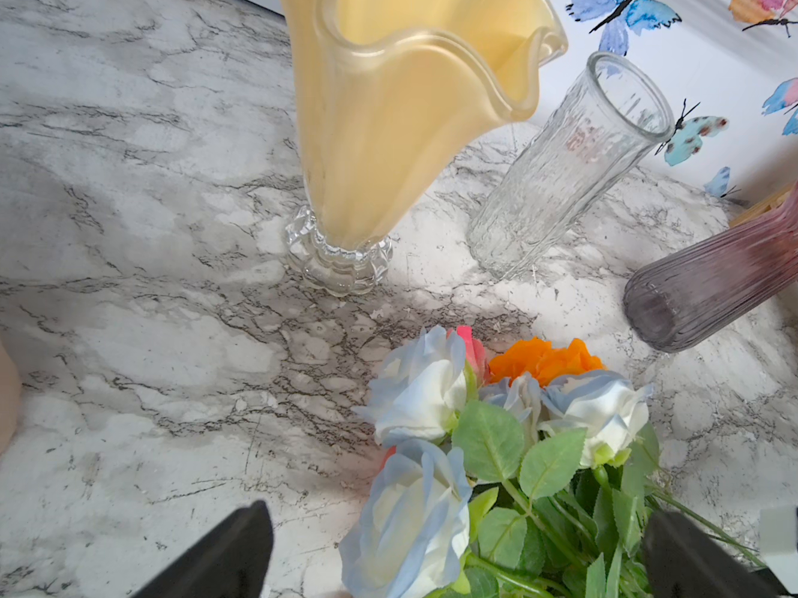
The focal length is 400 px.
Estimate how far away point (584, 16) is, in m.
0.473
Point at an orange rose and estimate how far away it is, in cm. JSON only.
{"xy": [528, 357], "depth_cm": 31.5}
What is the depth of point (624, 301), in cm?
47.8
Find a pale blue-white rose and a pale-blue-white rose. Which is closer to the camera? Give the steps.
Pale blue-white rose: at (592, 402), depth ~ 22.6 cm
Pale-blue-white rose: at (404, 544), depth ~ 17.7 cm
Depths: 17.7 < 22.6
Closer to the camera: pale-blue-white rose
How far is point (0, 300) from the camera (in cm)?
24.4
